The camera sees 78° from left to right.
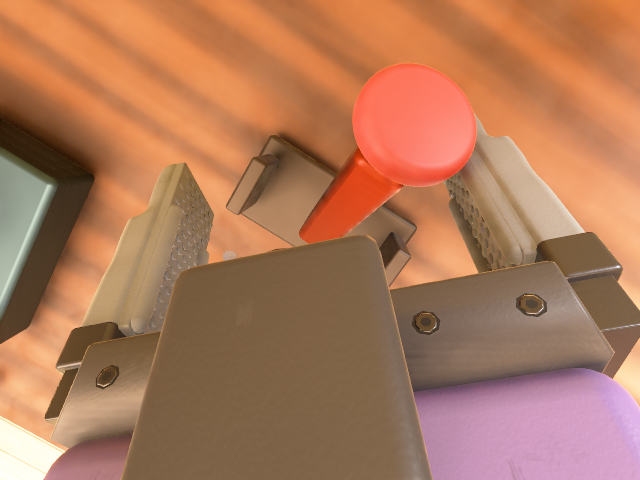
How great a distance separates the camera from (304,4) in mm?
251

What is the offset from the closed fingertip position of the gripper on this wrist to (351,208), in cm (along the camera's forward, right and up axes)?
(0.0, 1.5, -1.8)

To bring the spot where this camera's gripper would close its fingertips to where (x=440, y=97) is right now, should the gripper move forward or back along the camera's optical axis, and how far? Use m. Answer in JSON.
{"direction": "back", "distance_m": 0.046}

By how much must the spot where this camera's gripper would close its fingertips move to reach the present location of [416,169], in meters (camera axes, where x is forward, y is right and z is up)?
(-0.053, 0.028, -0.012)

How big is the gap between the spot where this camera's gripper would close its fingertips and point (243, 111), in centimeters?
13.9

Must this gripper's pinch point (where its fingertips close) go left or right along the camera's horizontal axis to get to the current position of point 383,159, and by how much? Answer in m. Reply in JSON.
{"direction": "right", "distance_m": 0.019}

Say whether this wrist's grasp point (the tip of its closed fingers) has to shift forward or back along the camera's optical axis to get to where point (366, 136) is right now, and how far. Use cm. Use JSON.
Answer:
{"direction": "back", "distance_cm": 5.2}

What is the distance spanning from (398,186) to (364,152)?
0.025 metres

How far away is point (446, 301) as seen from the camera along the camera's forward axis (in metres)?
0.071

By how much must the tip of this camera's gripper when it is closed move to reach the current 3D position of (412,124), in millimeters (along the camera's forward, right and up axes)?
(-51, 27, 1)

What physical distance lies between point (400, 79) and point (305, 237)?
0.402 feet

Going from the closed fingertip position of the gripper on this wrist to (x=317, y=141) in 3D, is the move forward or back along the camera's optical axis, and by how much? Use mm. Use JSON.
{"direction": "forward", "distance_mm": 117}

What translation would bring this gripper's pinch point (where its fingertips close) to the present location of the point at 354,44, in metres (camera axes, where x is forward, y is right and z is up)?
(0.099, 0.025, 0.097)

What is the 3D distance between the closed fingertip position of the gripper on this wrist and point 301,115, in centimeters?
12.6

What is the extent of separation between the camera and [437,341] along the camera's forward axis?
0.215 ft

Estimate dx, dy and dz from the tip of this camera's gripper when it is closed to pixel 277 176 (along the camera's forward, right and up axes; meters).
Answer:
(0.113, -0.027, 0.013)

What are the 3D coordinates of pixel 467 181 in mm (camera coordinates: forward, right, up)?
(110, 41, 16)

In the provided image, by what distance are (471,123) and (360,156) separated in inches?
1.33

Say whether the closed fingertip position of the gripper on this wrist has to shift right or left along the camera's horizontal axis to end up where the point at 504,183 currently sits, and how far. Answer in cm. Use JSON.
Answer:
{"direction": "right", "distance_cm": 5.0}

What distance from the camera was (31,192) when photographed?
0.818 ft
